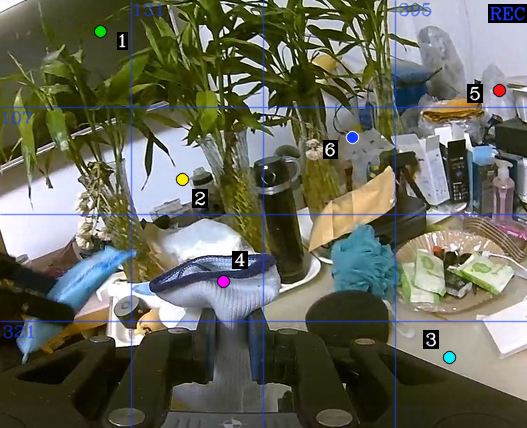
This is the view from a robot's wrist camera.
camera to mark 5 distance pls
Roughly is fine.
84 centimeters

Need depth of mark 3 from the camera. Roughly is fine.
42 centimeters

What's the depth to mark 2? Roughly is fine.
126 centimeters

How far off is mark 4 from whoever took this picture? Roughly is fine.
12 centimeters

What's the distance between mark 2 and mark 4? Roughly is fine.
118 centimeters

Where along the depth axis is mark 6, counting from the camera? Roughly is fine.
118 centimeters

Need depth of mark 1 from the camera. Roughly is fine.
95 centimeters

